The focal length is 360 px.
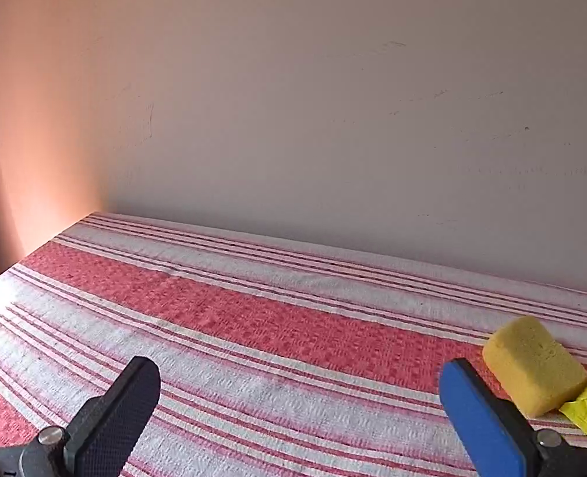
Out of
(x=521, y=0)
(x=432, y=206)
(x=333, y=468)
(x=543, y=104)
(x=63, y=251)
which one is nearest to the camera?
(x=333, y=468)

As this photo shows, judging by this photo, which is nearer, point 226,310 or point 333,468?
point 333,468

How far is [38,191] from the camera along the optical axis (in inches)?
18.60

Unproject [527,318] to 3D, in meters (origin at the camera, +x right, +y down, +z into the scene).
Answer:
(0.162, 0.054, 0.207)

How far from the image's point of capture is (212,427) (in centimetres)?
16.9

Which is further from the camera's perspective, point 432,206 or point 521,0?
point 432,206

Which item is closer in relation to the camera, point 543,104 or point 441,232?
point 543,104

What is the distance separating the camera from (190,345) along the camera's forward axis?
0.226 meters

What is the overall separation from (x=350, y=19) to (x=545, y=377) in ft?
0.939

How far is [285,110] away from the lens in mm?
302

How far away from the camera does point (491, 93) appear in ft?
0.764

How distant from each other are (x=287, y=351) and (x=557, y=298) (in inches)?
9.66

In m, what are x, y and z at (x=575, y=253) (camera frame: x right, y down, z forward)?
(0.263, 0.010, 0.261)

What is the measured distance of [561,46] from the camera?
0.622 ft

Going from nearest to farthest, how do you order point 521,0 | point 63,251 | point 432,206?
point 521,0, point 432,206, point 63,251

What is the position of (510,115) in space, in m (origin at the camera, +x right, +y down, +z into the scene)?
(0.170, -0.100, 0.235)

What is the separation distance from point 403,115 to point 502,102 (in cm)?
8.2

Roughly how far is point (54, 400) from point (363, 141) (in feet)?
0.988

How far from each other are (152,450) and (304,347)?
0.379 ft

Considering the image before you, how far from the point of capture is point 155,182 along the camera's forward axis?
38.9 centimetres

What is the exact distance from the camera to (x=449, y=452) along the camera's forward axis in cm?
14.9

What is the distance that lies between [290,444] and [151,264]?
0.219 m

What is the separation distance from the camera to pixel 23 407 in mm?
163
